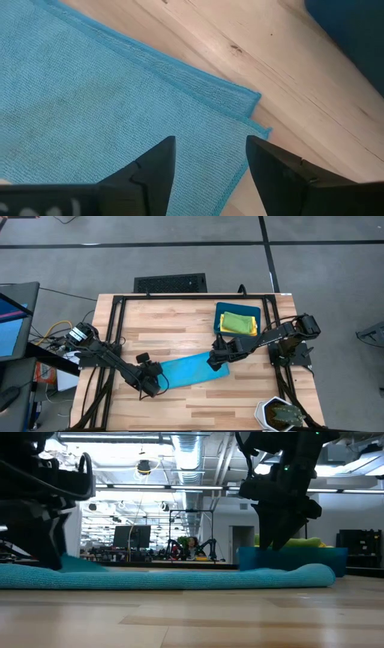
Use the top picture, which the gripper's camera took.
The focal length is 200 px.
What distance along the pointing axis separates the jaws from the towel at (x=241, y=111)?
5.5cm or so.
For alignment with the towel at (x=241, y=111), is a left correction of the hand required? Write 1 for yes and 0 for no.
0
